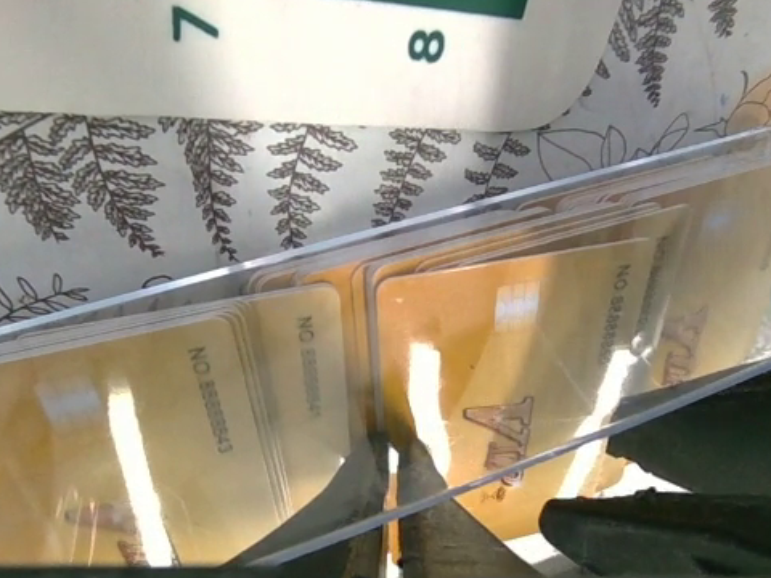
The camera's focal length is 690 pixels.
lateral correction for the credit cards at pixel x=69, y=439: 2.1 in left.
